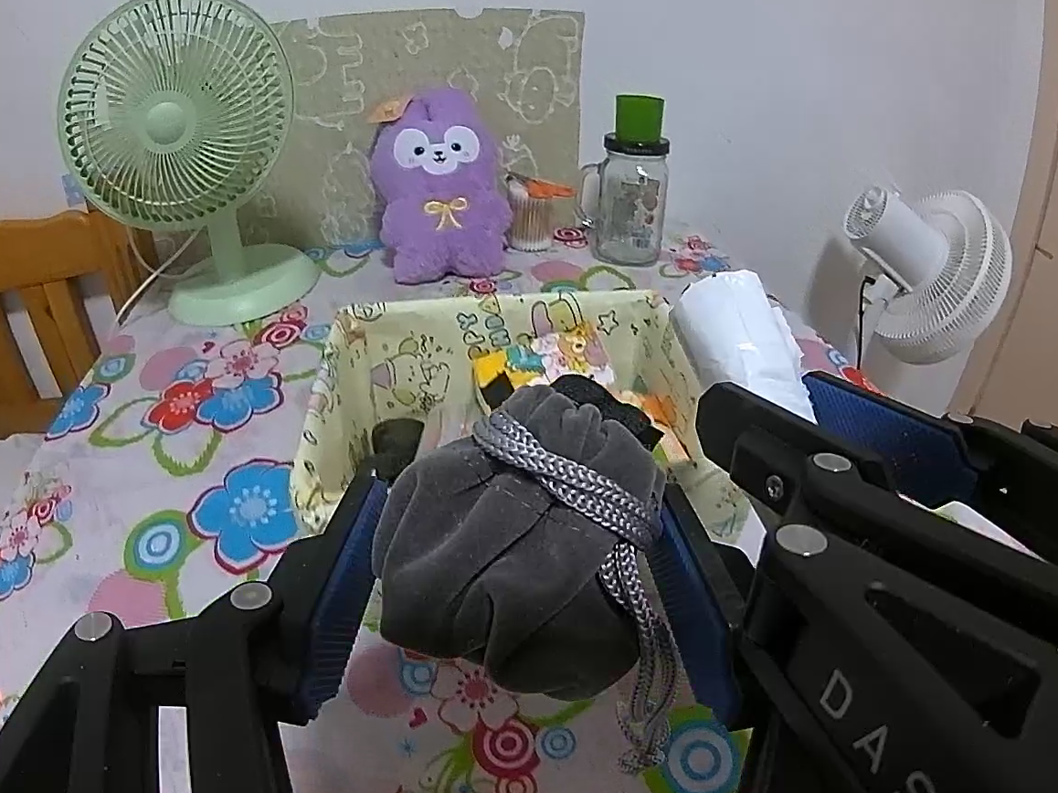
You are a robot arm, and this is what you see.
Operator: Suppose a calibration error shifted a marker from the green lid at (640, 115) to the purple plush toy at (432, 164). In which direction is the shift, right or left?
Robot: left
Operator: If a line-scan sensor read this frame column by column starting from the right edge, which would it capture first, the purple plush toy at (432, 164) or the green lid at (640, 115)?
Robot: the green lid
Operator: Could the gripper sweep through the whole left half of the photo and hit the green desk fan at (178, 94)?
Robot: yes
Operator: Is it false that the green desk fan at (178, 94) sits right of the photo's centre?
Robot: yes
